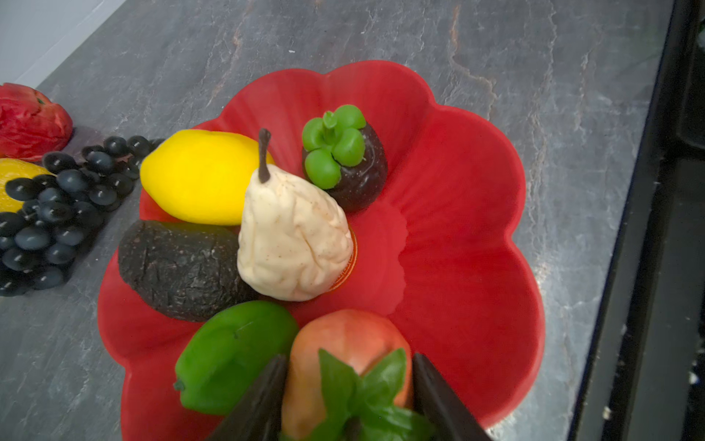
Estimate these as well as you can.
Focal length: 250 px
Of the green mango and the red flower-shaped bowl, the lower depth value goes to the green mango.
